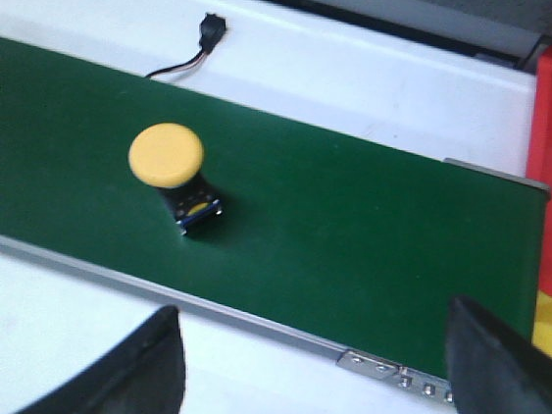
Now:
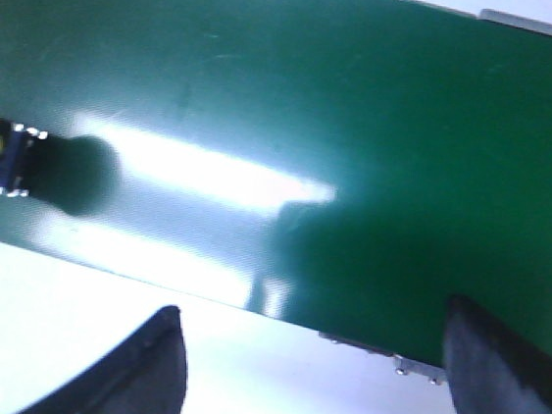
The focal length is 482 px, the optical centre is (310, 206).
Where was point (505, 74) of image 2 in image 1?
[458, 189]
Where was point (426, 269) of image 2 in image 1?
[418, 305]
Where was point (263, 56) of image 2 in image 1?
[312, 170]
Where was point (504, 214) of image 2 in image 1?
[466, 271]
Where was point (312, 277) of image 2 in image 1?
[341, 307]
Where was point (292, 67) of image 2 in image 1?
[329, 177]
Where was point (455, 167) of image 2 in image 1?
[432, 241]
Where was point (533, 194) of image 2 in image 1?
[483, 260]
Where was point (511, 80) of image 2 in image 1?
[462, 193]
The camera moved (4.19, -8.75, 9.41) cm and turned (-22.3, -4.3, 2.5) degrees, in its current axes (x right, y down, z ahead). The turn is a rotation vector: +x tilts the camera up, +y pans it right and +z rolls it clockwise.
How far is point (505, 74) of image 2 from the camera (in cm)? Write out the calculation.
Same point in image 1: (458, 189)
Lens distortion: small
With the camera's turn undone = (458, 189) rotated by (22.3, 4.3, -2.5) degrees = (511, -24)
Disparity in y = -24 − 74 = -98 px
Pixels from centre = -24 − 206 = -230 px
Depth = (focal length × move down − pixels from centre × move ahead) ÷ disparity = (482 × (-8.75) − (-230) × 9.41) ÷ (-98) = (-4217.5 − (-2164.3)) ÷ (-98) = -2053.2 ÷ (-98) = 21.0 cm
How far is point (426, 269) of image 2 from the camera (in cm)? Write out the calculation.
Same point in image 1: (418, 305)
Lens distortion: small
With the camera's turn undone = (418, 305) rotated by (22.3, 4.3, -2.5) degrees = (457, 109)
Disparity in y = 109 − 269 = -160 px
Pixels from centre = 109 − 206 = -97 px
Depth = (focal length × move down − pixels from centre × move ahead) ÷ disparity = (482 × (-8.75) − (-97) × 9.41) ÷ (-160) = (-4217.5 − (-912.77)) ÷ (-160) = -3304.73 ÷ (-160) = 20.7 cm
